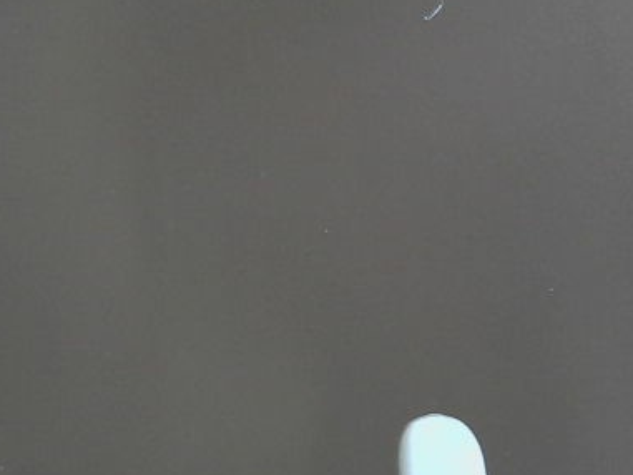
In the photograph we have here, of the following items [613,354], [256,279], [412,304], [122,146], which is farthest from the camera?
[122,146]

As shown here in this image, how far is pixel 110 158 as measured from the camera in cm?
35.7

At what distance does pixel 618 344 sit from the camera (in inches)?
11.01

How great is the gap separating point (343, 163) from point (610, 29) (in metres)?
0.12

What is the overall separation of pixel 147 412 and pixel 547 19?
0.23 m

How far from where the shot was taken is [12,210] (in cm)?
36.8

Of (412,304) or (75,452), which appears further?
(75,452)

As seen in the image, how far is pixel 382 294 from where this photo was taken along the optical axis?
310 mm

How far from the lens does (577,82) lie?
29.8cm

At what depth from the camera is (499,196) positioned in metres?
0.30

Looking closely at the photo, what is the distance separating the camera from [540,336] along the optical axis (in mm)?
289

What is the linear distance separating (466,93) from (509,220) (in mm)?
56

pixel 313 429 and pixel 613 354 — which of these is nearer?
pixel 613 354

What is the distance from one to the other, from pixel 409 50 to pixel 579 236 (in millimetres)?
105

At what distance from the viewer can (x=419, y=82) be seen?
31.8 cm

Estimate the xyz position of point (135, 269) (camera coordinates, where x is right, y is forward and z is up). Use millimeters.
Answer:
(-79, 345, -14)

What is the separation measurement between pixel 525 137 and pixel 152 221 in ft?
0.54

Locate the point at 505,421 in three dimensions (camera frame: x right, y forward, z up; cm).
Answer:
(7.2, 28.8, -7.0)

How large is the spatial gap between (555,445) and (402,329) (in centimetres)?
7.3

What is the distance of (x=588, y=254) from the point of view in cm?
28.7

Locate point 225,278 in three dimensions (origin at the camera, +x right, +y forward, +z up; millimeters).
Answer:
(-39, 331, -17)

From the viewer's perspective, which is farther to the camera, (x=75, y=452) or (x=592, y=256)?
(x=75, y=452)

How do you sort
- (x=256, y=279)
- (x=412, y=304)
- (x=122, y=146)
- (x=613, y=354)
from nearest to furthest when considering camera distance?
(x=613, y=354) → (x=412, y=304) → (x=256, y=279) → (x=122, y=146)
